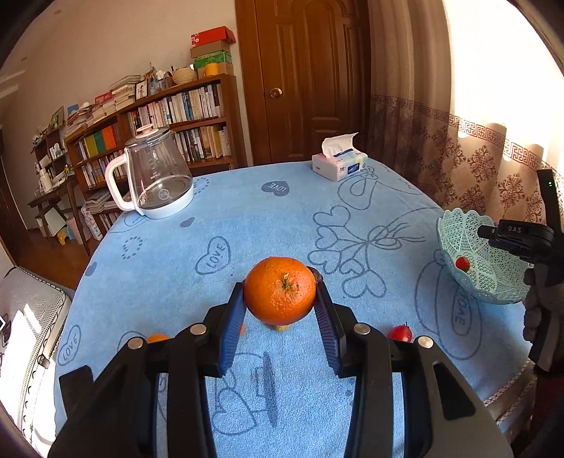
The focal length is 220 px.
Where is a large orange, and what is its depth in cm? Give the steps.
Pixel: (279, 290)
Edge pixels: (243, 291), (315, 291)
Apparent size = 315 − 243 = 72 px
True size ≈ 3.6 cm
Distance from the camera = focal length × true size / apparent size = 220 × 3.6 / 72 = 11.0 cm
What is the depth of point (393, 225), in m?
0.362
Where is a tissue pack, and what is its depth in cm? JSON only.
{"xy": [339, 159], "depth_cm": 49.0}
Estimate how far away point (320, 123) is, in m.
1.272
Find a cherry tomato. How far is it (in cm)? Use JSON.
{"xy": [400, 333], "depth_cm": 19.0}
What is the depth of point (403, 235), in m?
0.338
